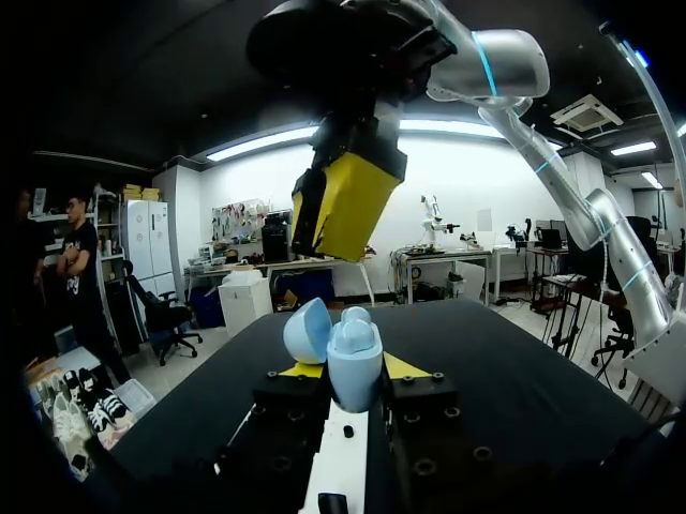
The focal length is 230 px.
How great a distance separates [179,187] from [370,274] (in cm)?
337.3

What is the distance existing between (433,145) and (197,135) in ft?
12.327

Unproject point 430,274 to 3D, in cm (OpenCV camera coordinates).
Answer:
(99.7, 6.9, 304.3)

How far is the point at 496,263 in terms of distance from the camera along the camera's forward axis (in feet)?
8.401

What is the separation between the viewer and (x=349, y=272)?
10.257 ft

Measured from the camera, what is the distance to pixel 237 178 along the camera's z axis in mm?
3095

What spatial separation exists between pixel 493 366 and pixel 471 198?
3.179 metres

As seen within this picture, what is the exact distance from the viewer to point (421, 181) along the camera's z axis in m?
2.927

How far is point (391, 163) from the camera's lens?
85mm

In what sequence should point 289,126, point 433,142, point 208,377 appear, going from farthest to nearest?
1. point 433,142
2. point 289,126
3. point 208,377

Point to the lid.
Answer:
(308, 330)

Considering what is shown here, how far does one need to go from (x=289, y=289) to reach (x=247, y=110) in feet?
8.978

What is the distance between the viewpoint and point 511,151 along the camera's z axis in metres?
2.753

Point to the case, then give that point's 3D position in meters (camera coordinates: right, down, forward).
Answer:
[355, 363], at (-0.001, 0.036, 0.081)

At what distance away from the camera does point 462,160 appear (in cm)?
285.2

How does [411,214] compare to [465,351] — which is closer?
[465,351]

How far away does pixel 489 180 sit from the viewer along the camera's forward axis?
9.315 ft

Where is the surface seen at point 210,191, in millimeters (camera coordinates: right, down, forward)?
(-2567, -1365, 3142)

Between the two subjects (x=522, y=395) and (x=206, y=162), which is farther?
(x=206, y=162)
